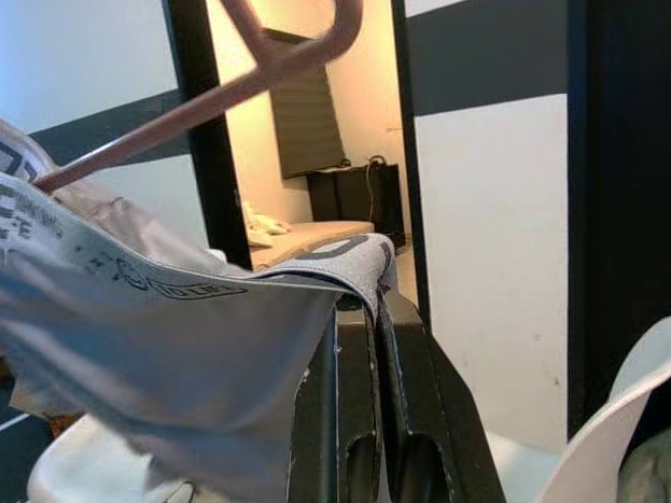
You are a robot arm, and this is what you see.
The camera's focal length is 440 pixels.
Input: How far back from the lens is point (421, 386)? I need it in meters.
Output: Approximately 0.073 meters.
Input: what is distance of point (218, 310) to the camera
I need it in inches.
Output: Its depth is about 4.9 inches.
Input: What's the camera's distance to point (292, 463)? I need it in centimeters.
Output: Close to 6.6 centimeters.
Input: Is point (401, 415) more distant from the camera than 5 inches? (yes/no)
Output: no
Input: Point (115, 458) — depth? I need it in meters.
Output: Depth: 0.914 meters.
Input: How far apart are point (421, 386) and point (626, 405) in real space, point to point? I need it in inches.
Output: Around 18.2 inches, point to point.
